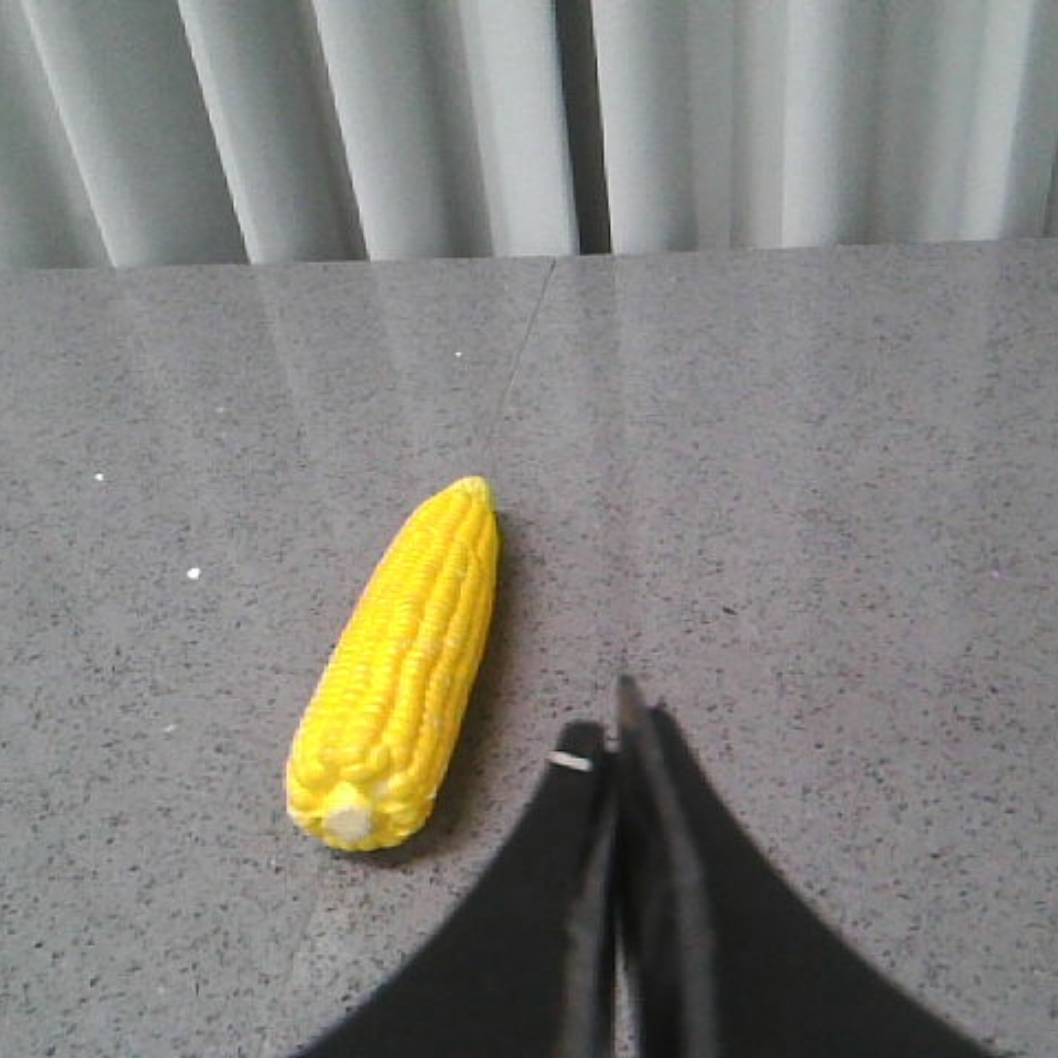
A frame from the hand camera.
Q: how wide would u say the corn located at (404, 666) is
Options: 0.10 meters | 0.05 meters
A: 0.05 meters
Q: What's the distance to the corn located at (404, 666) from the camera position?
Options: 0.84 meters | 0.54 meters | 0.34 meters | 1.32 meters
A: 0.34 meters
